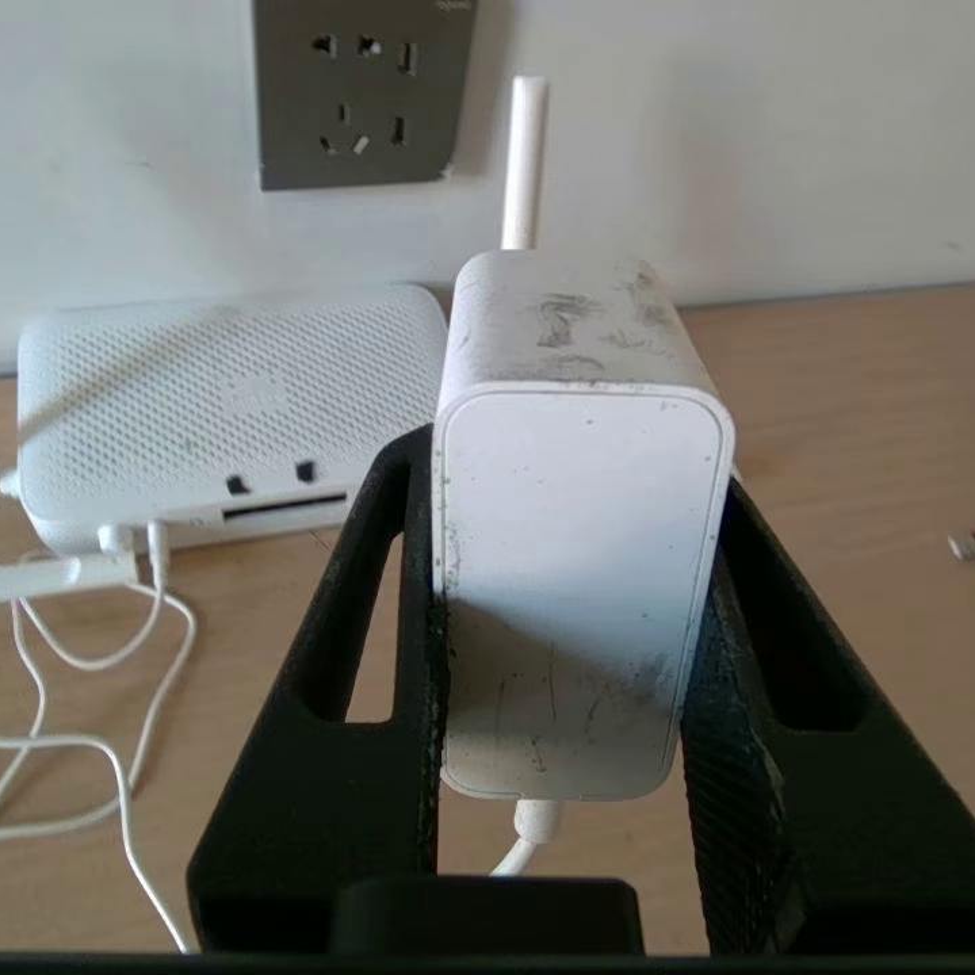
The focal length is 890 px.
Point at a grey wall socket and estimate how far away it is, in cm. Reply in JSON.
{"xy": [364, 90], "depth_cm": 36.6}
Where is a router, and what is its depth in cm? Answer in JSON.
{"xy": [228, 394], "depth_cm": 41.5}
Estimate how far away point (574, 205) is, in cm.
45.7
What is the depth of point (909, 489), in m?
0.489
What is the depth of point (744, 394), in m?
0.512
